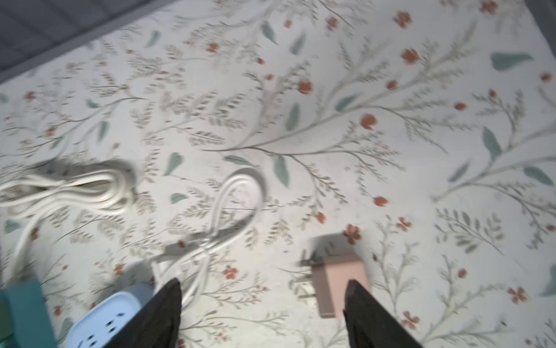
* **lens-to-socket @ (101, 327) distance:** 8.0 inches
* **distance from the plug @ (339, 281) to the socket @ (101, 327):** 9.3 inches
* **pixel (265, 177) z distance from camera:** 9.0 inches
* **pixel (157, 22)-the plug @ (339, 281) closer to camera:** the plug @ (339, 281)
